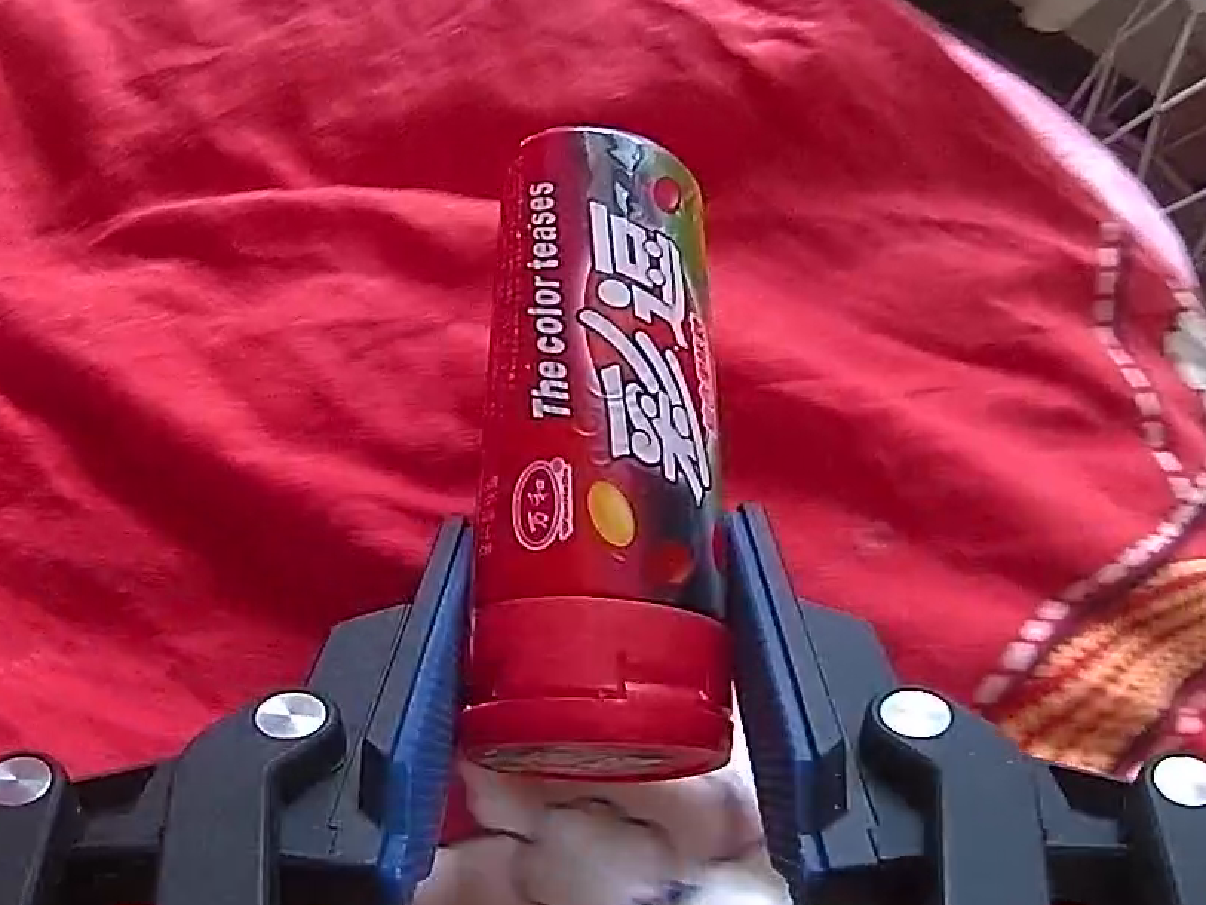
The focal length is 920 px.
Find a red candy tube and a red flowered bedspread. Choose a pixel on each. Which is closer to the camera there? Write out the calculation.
Red candy tube: pixel (601, 410), depth ≈ 11.0 cm
Red flowered bedspread: pixel (0, 217), depth ≈ 15.0 cm
Depths: 11.0 < 15.0
Answer: red candy tube
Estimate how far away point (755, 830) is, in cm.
12.3
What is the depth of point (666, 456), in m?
0.11
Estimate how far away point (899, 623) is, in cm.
15.4
